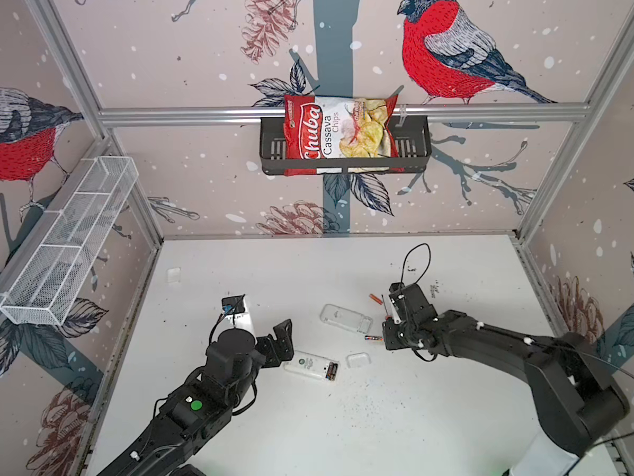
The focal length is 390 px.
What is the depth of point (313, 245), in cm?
128.1
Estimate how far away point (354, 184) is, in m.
1.152
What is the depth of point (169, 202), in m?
1.181
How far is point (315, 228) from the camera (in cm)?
126.1
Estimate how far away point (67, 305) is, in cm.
69.3
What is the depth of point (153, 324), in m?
1.038
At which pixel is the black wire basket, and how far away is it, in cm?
(414, 138), 96.8 cm
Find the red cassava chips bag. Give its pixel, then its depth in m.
(315, 128), 0.884 m
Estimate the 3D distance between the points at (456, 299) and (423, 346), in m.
0.439
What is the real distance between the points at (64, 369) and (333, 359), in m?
0.608
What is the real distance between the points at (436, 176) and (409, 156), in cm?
22.1
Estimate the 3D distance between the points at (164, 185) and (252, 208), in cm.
26.3
